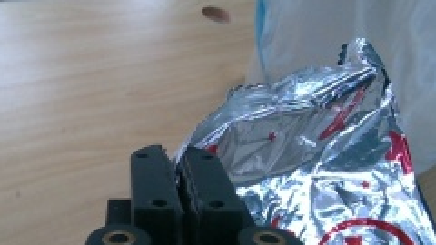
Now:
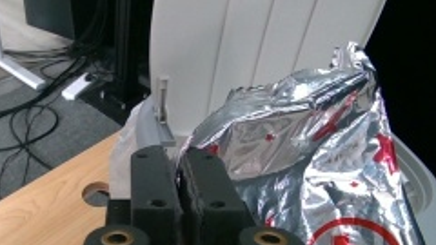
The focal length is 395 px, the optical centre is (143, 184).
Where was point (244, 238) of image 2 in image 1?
on the gripper
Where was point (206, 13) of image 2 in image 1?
out of view
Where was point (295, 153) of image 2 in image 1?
moved
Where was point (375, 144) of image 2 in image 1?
moved
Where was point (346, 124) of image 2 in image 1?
moved
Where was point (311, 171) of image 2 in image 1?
moved
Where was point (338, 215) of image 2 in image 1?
moved
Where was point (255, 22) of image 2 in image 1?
out of view
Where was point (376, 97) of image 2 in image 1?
moved
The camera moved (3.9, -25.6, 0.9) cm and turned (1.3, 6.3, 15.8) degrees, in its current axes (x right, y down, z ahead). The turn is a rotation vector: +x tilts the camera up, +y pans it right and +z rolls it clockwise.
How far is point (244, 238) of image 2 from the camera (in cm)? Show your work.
Same point in image 1: it moves with the camera, so can't triangulate
Estimated depth ≈ 7.5 cm
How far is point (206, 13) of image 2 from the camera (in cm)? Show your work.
Same point in image 1: out of view, so can't triangulate
Estimated depth ≈ 24.8 cm
